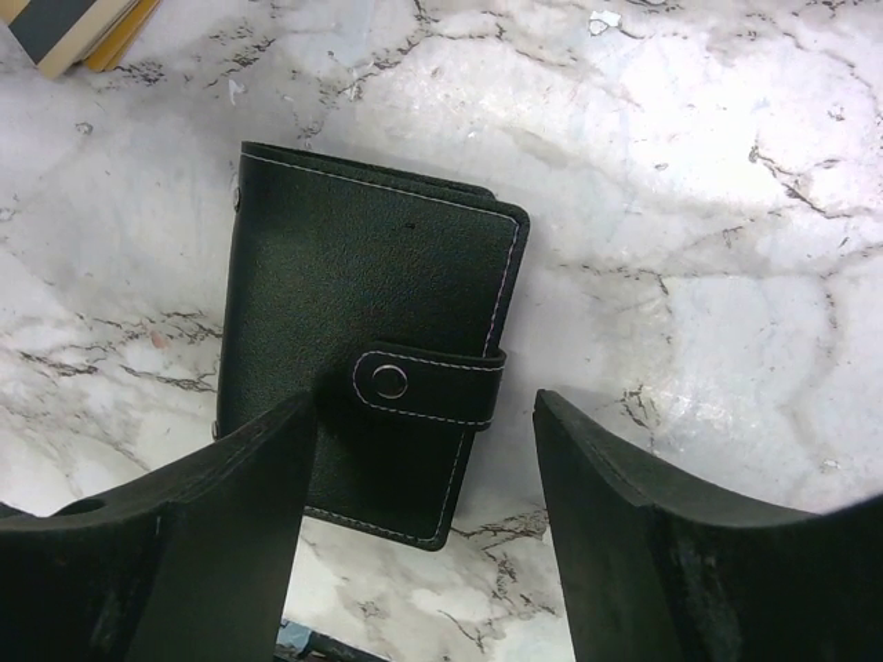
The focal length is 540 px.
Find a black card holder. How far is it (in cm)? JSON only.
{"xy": [373, 282], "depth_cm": 14.2}
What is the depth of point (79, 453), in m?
0.20
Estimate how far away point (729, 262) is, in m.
0.14
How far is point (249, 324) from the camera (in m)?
0.15
